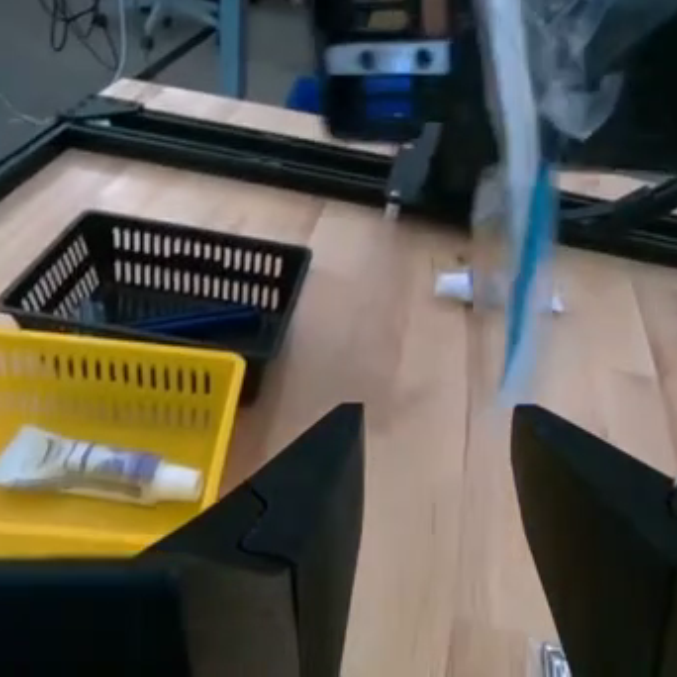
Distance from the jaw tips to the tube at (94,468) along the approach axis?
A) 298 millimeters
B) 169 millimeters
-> B) 169 millimeters
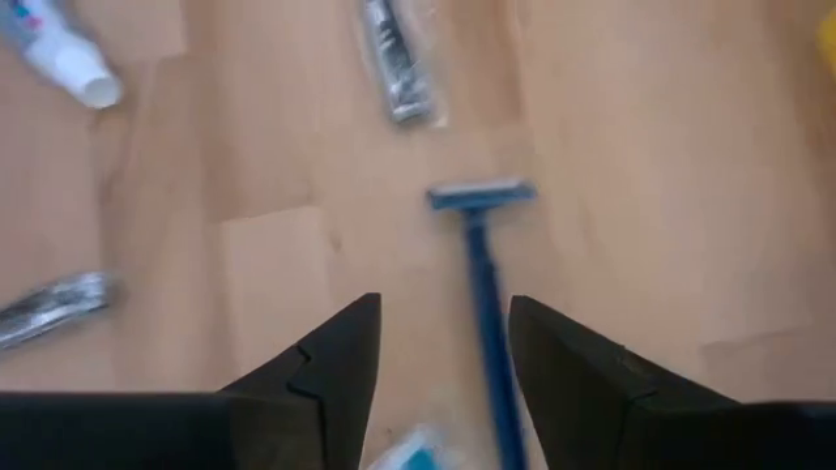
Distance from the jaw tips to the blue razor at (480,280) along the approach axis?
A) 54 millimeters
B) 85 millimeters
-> A) 54 millimeters
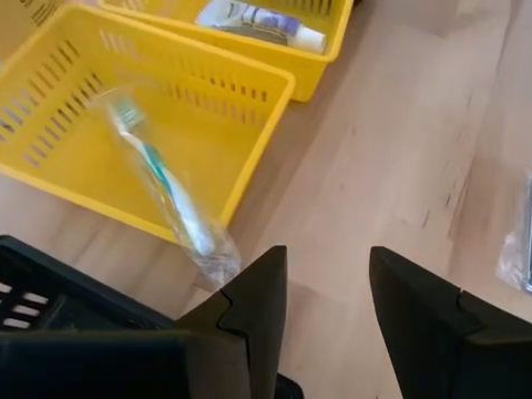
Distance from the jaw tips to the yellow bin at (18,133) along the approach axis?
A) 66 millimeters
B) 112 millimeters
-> B) 112 millimeters
